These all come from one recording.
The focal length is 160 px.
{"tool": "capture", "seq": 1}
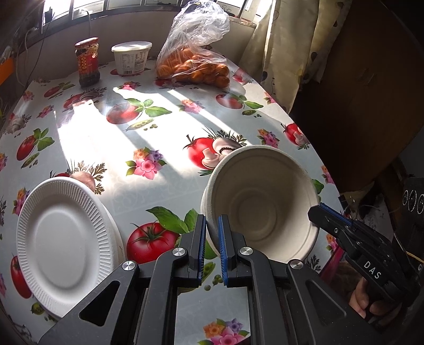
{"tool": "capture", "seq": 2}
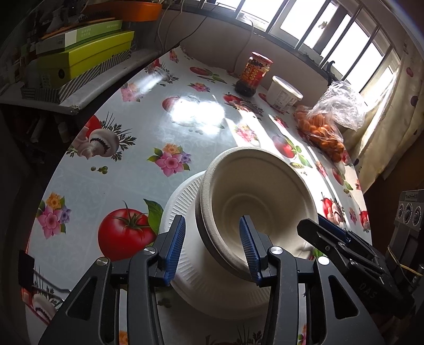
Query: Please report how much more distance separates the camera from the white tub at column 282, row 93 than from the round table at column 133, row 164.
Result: 218 millimeters
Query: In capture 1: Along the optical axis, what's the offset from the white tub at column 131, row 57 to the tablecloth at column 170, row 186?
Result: -91 millimeters
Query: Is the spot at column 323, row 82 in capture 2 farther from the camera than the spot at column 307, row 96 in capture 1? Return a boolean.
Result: false
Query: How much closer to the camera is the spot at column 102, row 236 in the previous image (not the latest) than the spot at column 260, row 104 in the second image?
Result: 309 millimeters
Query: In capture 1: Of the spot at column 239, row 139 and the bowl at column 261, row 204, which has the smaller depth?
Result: the bowl at column 261, row 204
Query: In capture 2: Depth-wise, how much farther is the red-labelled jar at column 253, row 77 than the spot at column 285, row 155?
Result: 54 millimeters
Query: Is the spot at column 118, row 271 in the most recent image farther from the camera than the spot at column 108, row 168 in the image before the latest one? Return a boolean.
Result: false
